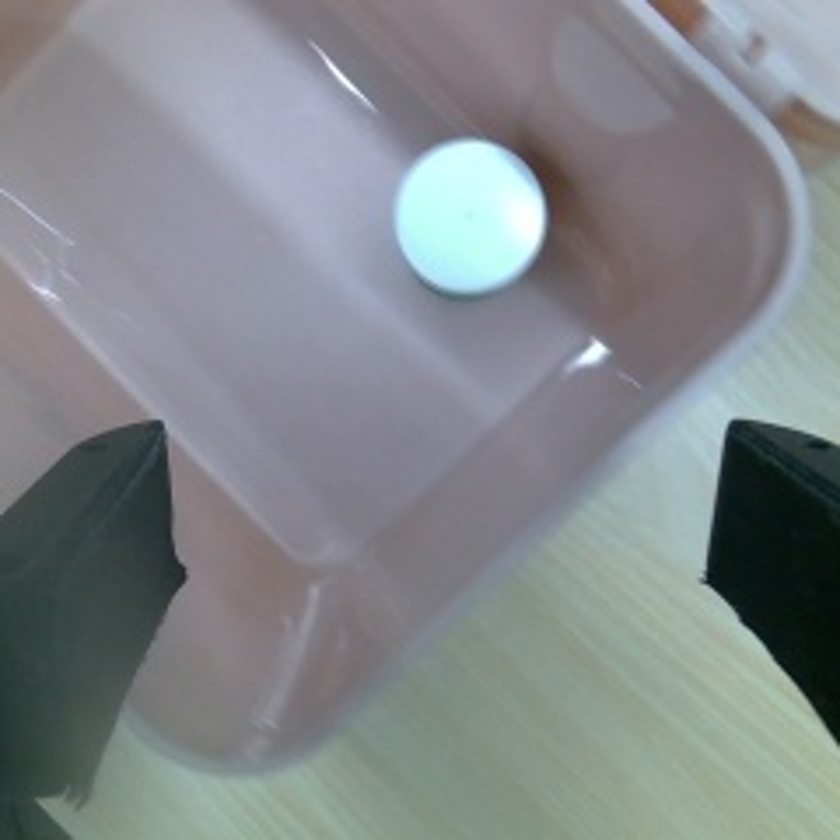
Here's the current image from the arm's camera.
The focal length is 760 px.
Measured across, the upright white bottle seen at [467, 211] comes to 3.9 cm.
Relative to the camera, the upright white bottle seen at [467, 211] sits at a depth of 20.2 cm.
